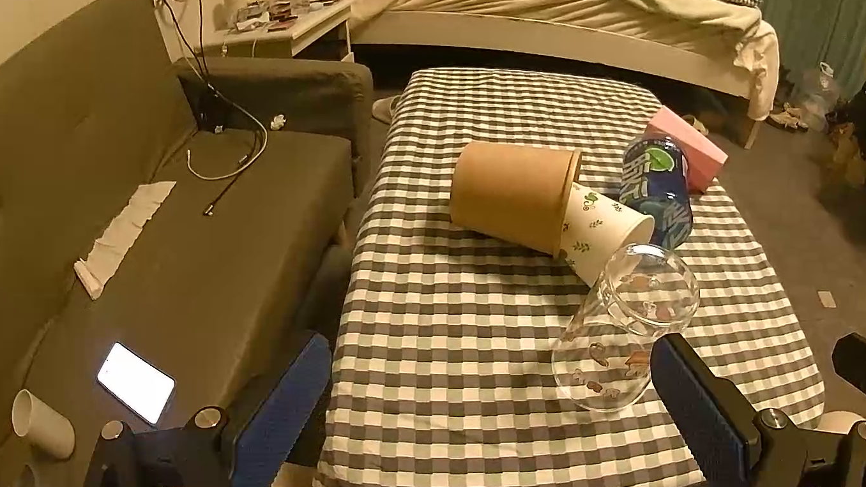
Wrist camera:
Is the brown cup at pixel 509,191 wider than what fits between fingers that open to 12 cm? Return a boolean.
False

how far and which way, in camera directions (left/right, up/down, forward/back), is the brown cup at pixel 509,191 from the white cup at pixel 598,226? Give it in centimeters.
6.2 cm to the left; 2.5 cm up; 1.2 cm forward.

